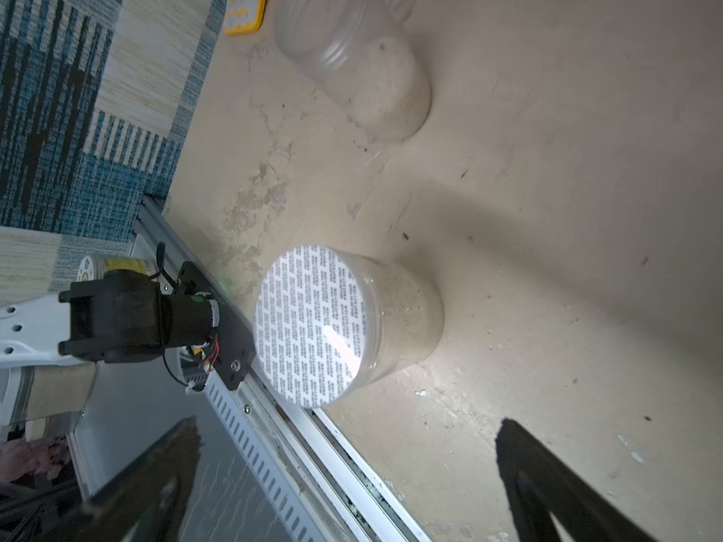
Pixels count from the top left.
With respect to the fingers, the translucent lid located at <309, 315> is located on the left.
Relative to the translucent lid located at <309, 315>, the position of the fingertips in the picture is lower.
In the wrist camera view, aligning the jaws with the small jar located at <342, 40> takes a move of 1 centimeter left and 12 centimeters up.
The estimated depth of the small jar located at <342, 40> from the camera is 18 centimeters.
